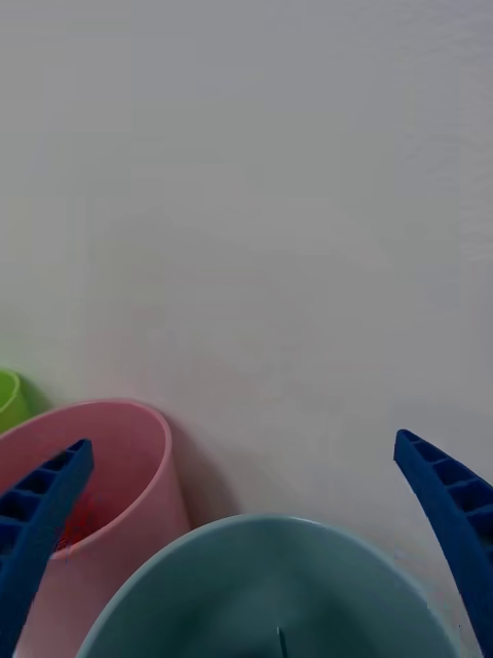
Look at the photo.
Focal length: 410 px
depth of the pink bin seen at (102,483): 39cm
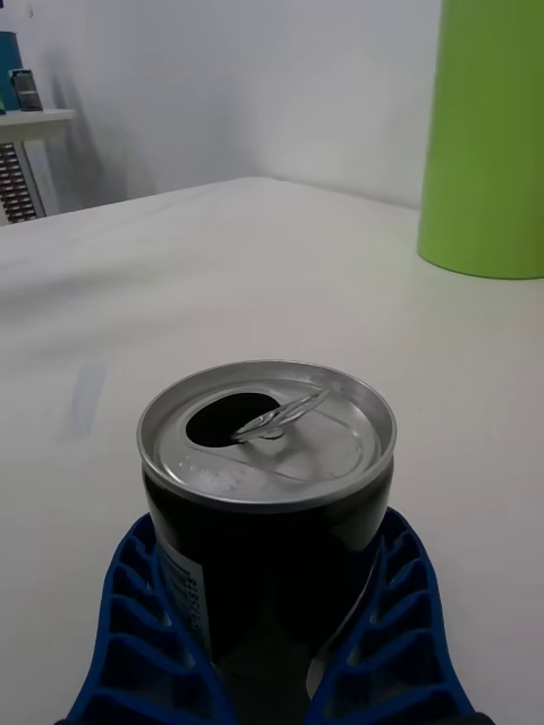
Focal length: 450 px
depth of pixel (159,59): 102cm
